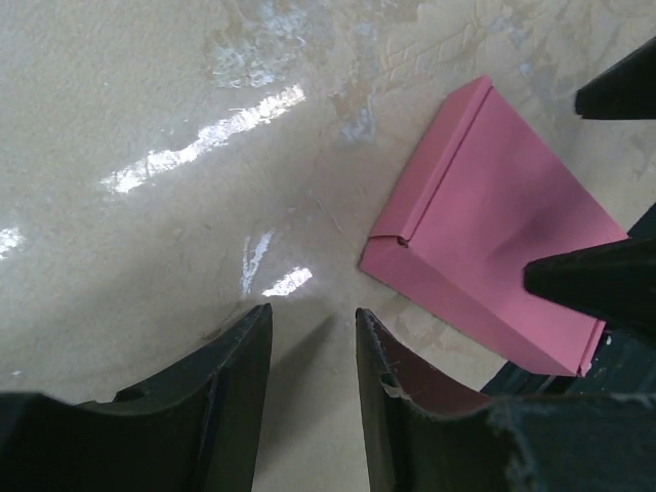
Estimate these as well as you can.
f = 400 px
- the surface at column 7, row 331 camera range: 119 mm.
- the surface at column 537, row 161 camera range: 179 mm.
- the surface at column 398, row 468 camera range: 61 mm.
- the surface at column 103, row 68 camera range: 130 mm.
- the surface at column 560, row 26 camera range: 224 mm.
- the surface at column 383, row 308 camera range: 175 mm.
